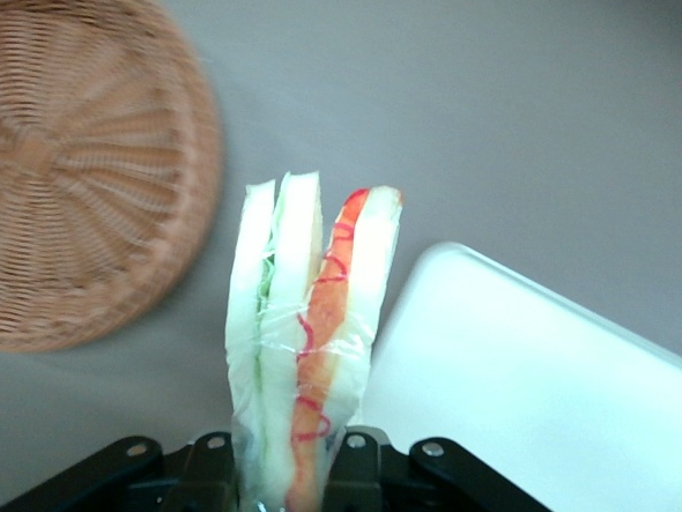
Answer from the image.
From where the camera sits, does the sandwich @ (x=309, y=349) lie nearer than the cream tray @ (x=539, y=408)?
Yes.

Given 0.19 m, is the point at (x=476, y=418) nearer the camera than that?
No.

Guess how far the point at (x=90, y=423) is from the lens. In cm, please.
38.0 cm.

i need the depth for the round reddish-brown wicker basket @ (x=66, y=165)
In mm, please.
348 mm.

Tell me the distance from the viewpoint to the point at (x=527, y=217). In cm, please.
41.3 cm.

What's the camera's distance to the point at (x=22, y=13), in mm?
338 mm.

